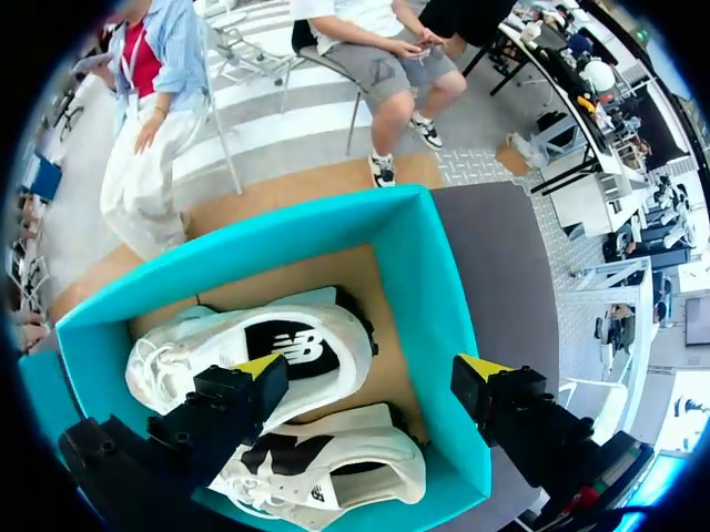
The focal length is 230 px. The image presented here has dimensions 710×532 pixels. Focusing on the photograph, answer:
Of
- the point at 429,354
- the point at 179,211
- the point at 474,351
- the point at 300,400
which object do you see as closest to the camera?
the point at 474,351

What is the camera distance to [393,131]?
0.747 meters

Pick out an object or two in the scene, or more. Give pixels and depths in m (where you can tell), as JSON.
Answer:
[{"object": "box", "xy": [434, 277], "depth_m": 0.145}, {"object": "shoe", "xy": [250, 356]}]

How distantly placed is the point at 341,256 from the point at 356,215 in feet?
0.366

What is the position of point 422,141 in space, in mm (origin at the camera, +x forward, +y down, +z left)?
(1201, -776, -299)

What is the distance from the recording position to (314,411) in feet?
0.755

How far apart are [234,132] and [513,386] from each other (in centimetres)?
144.7

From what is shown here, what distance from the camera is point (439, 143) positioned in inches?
46.64

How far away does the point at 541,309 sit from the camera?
331 mm

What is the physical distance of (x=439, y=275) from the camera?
13.7 cm

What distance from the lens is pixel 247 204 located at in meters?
0.945

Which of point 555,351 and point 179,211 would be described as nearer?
point 555,351

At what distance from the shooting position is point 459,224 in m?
0.302

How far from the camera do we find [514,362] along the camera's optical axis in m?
0.308

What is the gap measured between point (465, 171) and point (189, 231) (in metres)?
1.563

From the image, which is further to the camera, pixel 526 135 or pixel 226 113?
pixel 526 135

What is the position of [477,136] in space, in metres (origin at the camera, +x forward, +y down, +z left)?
(1.319, -0.957, -0.747)

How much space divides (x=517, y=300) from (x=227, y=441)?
1.266ft
